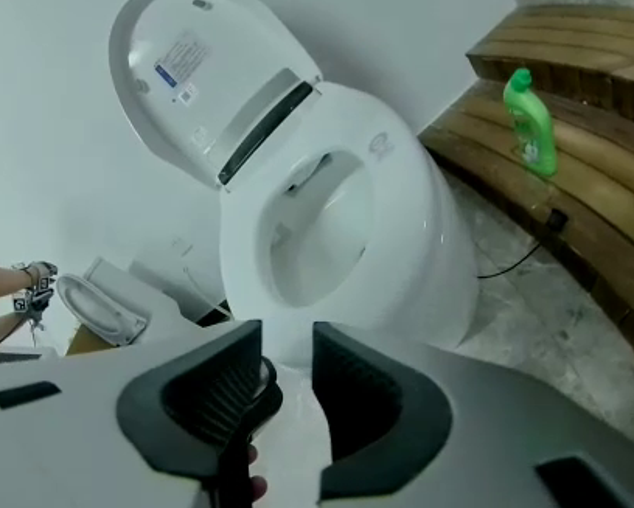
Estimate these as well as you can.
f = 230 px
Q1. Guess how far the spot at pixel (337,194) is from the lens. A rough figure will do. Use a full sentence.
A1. The spot at pixel (337,194) appears at a camera distance of 21 in.

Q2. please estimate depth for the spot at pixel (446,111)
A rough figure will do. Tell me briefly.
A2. The depth of the spot at pixel (446,111) is 26 in.

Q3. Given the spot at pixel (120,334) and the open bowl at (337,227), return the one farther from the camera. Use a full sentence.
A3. Of the spot at pixel (120,334) and the open bowl at (337,227), the one sitting further away is the spot at pixel (120,334).

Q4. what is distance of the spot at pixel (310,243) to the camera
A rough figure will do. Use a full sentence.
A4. The distance between the camera and the spot at pixel (310,243) comes out to 21 in.

